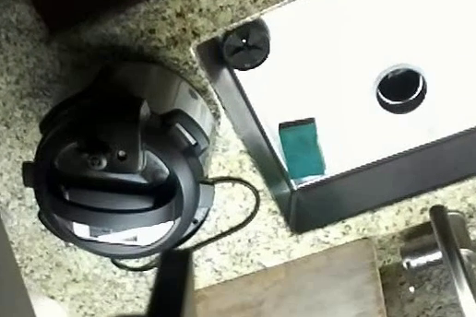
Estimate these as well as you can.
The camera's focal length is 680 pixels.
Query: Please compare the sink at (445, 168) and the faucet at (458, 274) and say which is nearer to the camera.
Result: The faucet
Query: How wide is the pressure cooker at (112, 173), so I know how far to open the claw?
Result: 28.1 cm
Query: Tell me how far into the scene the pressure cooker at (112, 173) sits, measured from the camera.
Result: 86.0 cm
